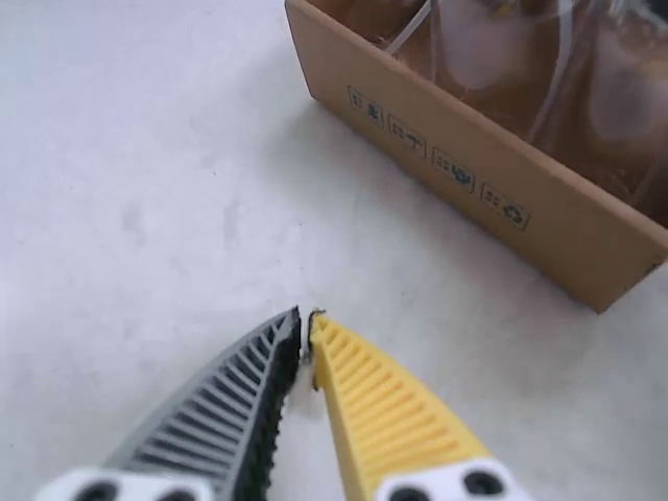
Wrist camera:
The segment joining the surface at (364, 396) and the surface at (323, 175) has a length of 0.12 m.
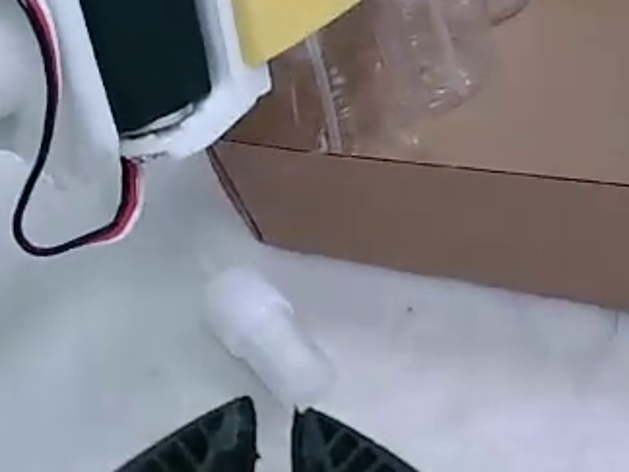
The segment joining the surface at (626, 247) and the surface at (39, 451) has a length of 0.17 m.
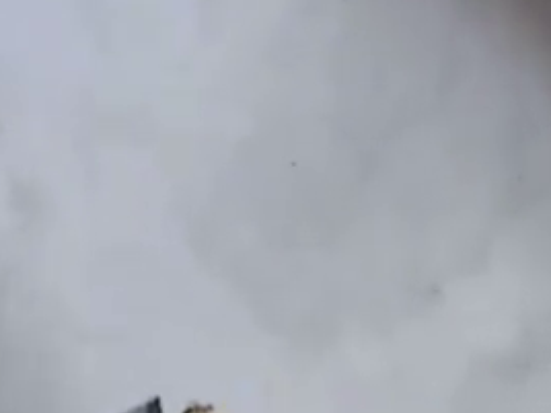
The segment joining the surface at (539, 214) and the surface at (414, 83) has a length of 0.04 m.
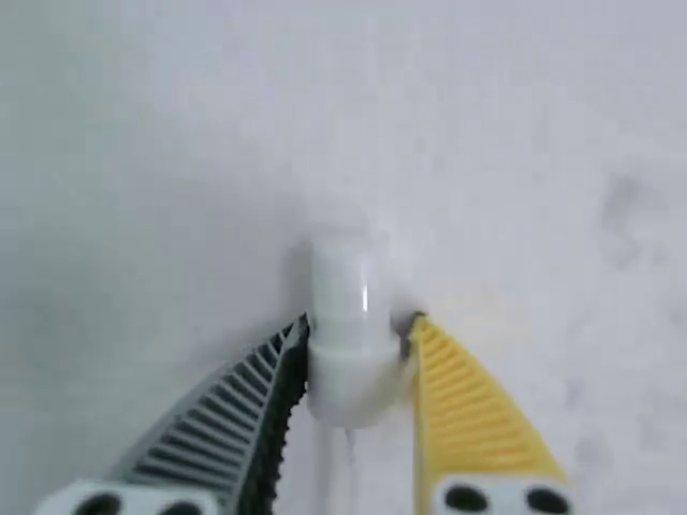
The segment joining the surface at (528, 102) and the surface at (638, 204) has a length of 0.04 m.
